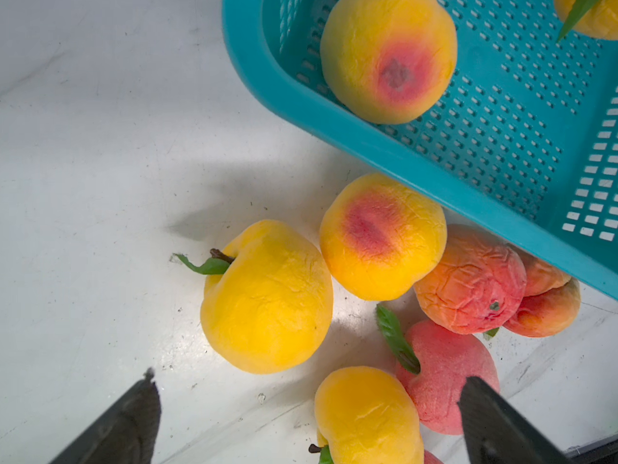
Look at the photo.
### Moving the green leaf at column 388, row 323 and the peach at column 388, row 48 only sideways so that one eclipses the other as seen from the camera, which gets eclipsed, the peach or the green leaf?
the green leaf

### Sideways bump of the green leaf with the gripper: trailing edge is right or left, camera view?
left

